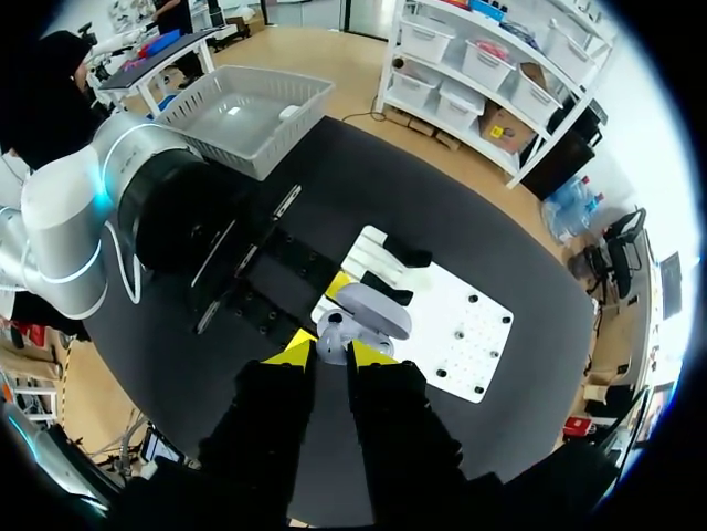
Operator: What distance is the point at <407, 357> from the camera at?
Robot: 283 millimetres
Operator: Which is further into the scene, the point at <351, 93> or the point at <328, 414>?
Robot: the point at <351, 93>
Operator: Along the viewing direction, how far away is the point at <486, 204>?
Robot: 378 millimetres
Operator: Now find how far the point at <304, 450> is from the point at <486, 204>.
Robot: 516 millimetres
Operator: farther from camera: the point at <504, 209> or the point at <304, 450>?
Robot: the point at <504, 209>
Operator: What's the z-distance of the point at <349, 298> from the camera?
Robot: 126 millimetres
